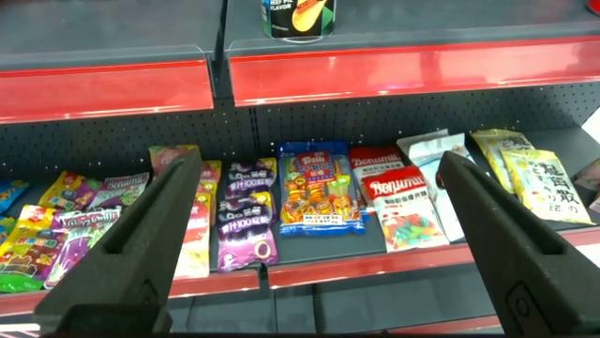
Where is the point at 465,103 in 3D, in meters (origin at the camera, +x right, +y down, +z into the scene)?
(0.402, -0.171, 0.749)

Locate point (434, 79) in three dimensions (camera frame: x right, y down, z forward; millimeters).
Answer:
(119, -84, 273)

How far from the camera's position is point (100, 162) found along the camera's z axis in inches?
28.76

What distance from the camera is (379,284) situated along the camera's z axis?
0.757 meters

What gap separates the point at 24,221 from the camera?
678mm

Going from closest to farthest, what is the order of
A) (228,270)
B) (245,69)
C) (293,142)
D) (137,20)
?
(245,69)
(137,20)
(228,270)
(293,142)

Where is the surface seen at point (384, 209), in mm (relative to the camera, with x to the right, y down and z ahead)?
(169, 73, 619)

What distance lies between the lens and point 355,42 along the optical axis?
258 millimetres

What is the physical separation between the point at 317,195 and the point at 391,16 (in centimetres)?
39.1

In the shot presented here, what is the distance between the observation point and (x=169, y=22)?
0.297 m

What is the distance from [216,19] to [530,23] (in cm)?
29.6

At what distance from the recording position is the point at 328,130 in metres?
0.731

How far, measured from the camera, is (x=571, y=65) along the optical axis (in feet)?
0.921

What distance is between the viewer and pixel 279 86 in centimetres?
26.1

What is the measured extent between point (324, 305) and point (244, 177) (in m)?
0.356

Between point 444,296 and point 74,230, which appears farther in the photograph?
point 444,296

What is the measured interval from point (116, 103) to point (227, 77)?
0.316 ft

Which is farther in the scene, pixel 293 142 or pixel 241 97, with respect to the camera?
pixel 293 142

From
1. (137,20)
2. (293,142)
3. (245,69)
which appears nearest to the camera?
(245,69)

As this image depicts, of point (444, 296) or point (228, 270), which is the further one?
point (444, 296)

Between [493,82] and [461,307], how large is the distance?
2.207 ft

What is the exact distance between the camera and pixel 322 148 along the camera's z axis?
2.360ft

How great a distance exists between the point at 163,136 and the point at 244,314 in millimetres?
439
